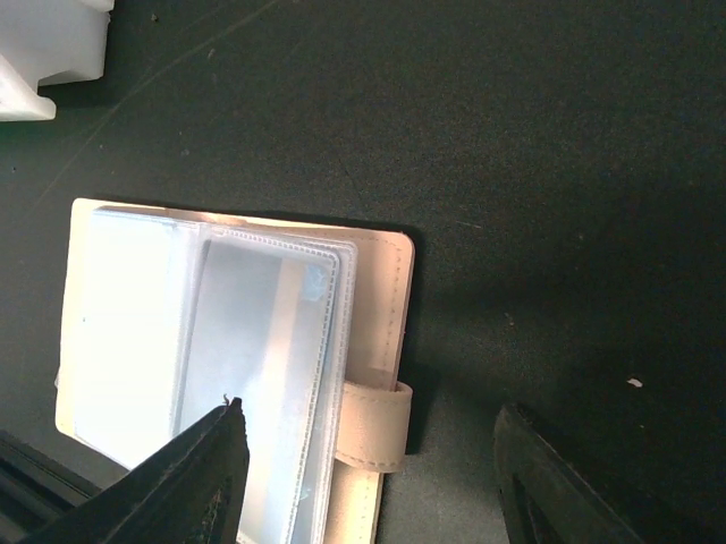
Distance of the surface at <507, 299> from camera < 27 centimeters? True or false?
True
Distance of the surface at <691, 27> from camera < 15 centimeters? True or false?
True
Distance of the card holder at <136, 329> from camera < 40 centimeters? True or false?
True
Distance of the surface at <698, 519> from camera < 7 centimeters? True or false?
False
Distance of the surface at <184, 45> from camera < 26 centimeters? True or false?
True
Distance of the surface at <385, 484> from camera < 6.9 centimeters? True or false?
False
